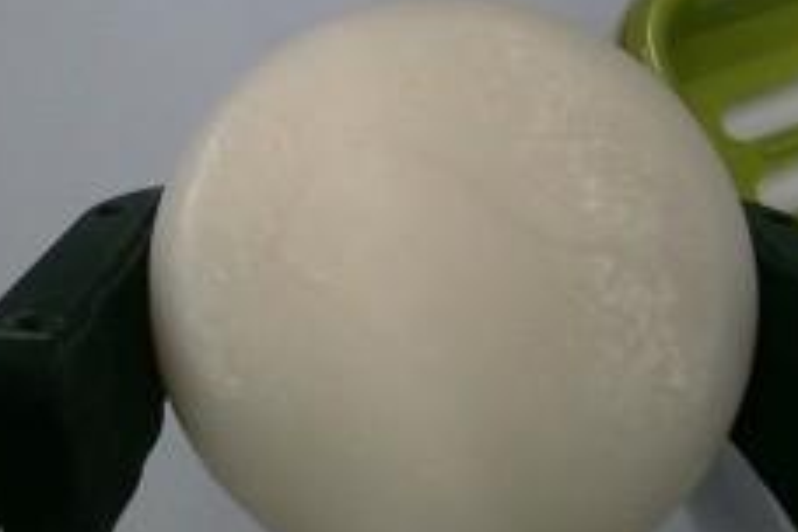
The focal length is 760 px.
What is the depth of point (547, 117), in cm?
6.7
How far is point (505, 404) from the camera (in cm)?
6.0
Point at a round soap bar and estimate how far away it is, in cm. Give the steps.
Pixel: (453, 257)
Opposite edges: (152, 295), (754, 295)
Span in the image = 754 − 152 = 602 px
Real span ≈ 5.3 cm
Depth = focal length × real span / span in the image = 760 × 5.3 / 602 = 6.7 cm
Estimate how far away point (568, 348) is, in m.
0.061
